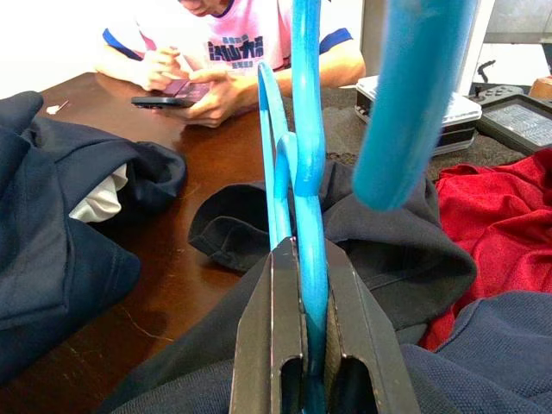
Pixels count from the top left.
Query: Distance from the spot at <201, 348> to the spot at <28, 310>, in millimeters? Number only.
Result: 96
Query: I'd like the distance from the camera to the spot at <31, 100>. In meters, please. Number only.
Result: 0.26
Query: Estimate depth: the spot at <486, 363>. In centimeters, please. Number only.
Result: 16
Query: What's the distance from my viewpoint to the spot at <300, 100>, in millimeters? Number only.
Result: 86
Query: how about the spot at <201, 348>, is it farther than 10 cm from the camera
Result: yes
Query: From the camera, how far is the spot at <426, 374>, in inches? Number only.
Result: 6
